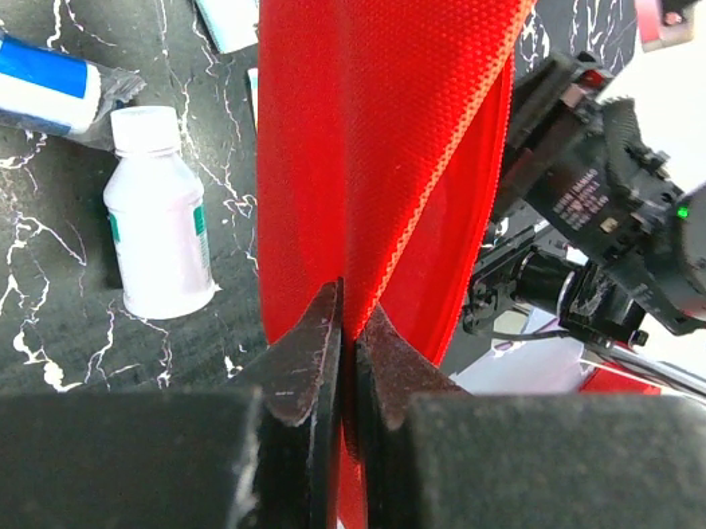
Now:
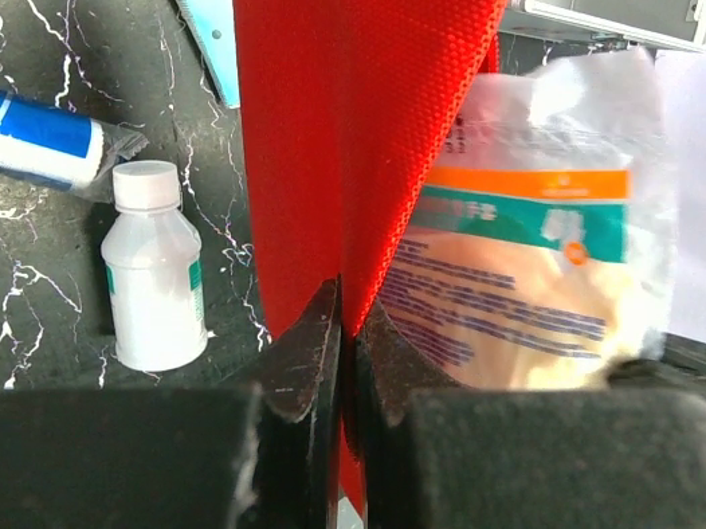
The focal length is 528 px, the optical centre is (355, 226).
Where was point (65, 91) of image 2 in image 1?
[56, 35]
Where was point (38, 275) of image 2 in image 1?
[40, 227]
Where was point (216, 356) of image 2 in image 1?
[222, 310]
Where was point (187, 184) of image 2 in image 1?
[185, 133]
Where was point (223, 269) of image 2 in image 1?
[225, 220]
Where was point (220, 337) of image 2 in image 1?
[225, 291]
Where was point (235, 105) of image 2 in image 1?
[229, 50]
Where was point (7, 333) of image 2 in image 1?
[13, 287]
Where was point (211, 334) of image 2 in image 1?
[216, 288]
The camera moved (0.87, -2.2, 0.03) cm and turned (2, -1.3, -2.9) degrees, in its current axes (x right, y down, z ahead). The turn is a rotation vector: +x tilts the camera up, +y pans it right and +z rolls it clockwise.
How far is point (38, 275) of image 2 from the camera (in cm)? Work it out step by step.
Same point in image 1: (40, 227)
Lens distortion: small
Corrected for the turn = (40, 227) rotated by (-2, 1.3, 2.9) degrees = (56, 230)
Shift in y = 230 − 275 = -45 px
Pixels from centre = 230 − 226 = 4 px
Depth = (focal length × move down − pixels from centre × move ahead) / shift = (528 × (-2.2) − 4 × 0.03) / (-45) = (-1161.6 − 0.12) / (-45) = -1161.72 / (-45) = 25.8 cm
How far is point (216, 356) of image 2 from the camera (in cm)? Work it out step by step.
Same point in image 1: (222, 310)
Lens distortion: small
Corrected for the turn = (222, 310) rotated by (-2, 1.3, 2.9) degrees = (229, 322)
Shift in y = 322 − 356 = -34 px
Pixels from centre = 322 − 226 = 96 px
Depth = (focal length × move down − pixels from centre × move ahead) / shift = (528 × (-2.2) − 96 × 0.03) / (-34) = (-1161.6 − 2.88) / (-34) = -1164.48 / (-34) = 34.2 cm
